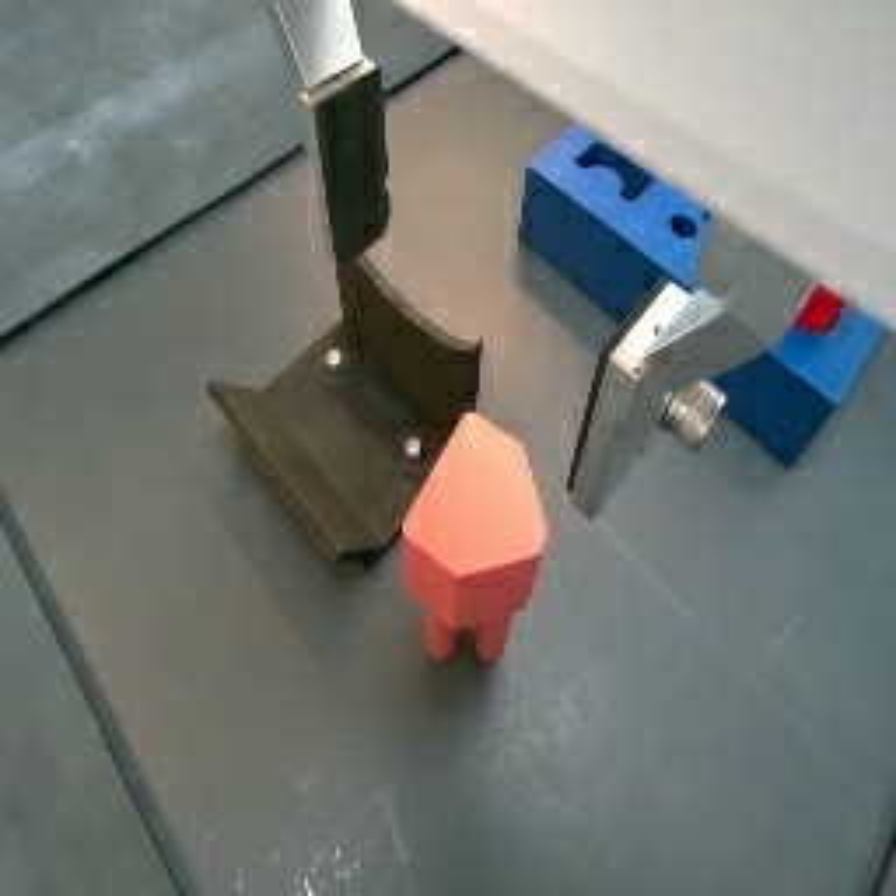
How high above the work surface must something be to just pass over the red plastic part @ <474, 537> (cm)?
10.1
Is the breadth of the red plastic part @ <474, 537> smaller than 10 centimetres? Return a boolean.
true
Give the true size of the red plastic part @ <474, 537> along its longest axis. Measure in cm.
10.0
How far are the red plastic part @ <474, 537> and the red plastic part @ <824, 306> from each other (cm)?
25.1
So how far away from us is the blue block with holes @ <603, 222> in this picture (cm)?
36.5
